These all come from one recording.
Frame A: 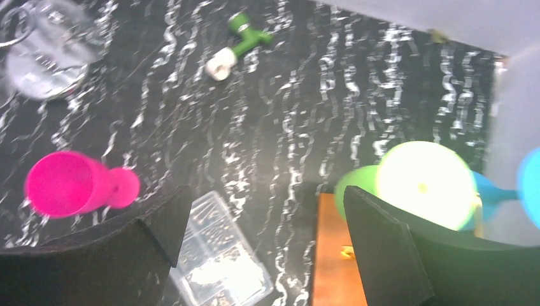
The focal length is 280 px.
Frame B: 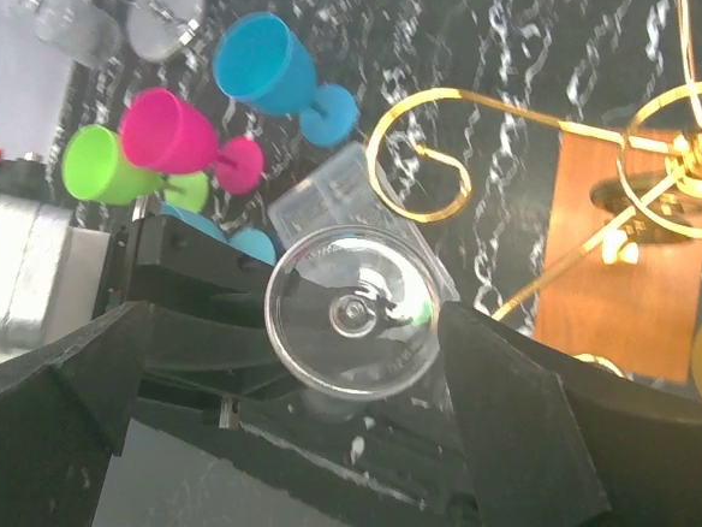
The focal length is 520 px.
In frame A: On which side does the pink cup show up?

Left

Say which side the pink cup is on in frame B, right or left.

Left

